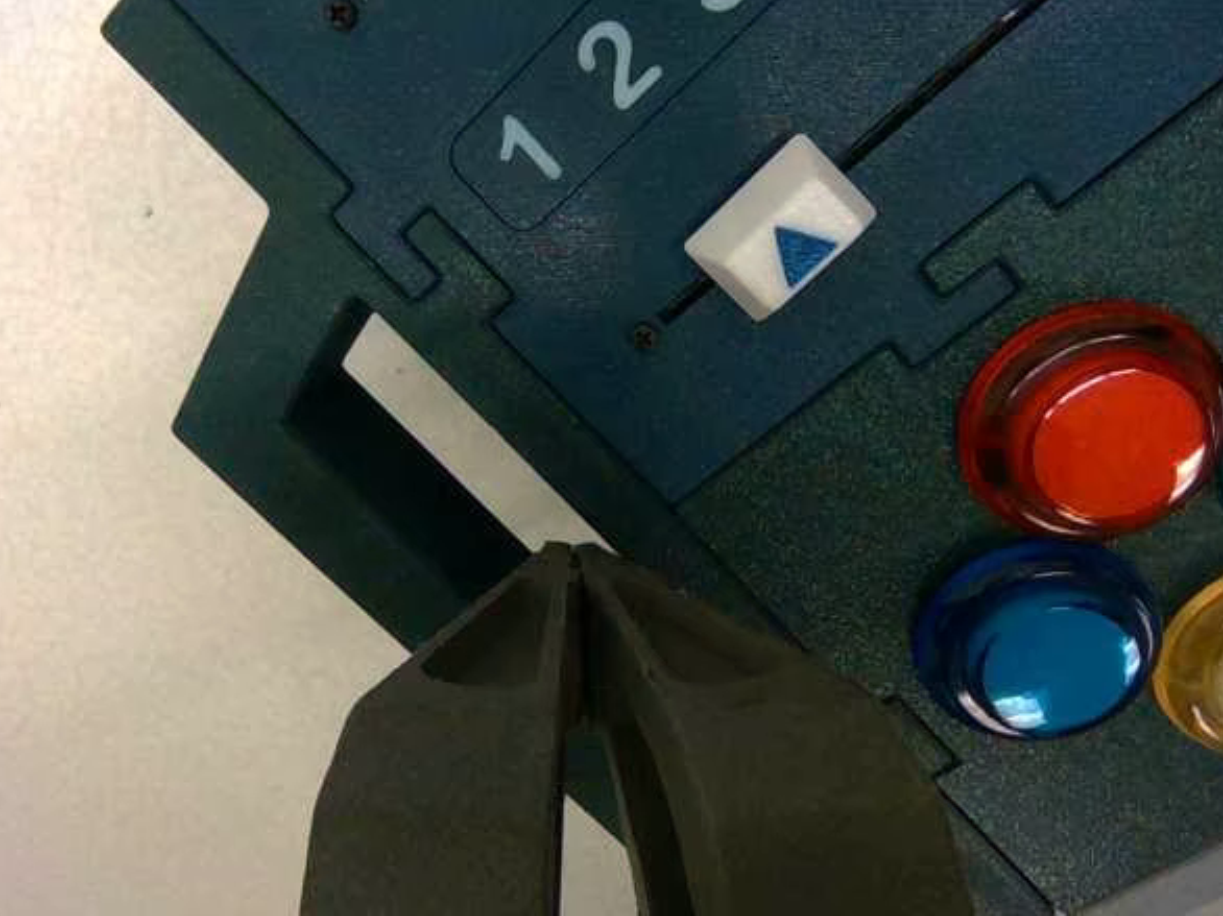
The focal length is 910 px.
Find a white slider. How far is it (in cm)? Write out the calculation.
Pixel: (781, 226)
Edges: (720, 287), (841, 172)
Apparent size = √((841 − 720)² + (287 − 172)²) = 167 px
Actual size ≈ 1.8 cm
Depth = focal length × actual size / apparent size = 910 × 1.8 / 167 = 9.8 cm
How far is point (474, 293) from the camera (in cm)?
12.0
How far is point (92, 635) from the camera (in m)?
0.259
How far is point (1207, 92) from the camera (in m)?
0.103
